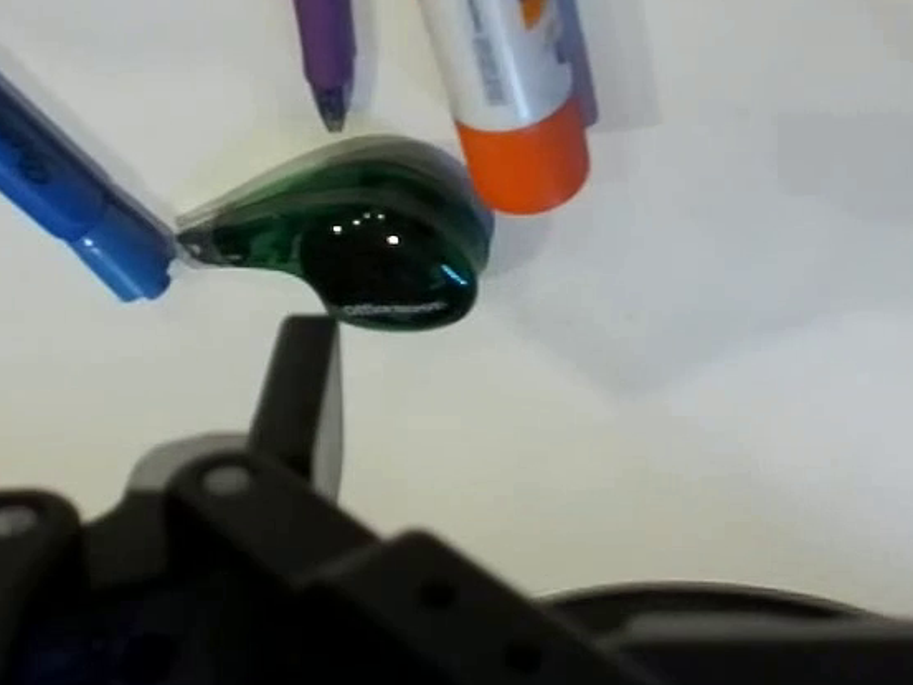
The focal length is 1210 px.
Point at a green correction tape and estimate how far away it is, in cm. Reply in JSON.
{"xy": [364, 220], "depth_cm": 29.4}
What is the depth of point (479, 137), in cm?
25.5
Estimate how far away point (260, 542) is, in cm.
10.4
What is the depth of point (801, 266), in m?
0.317
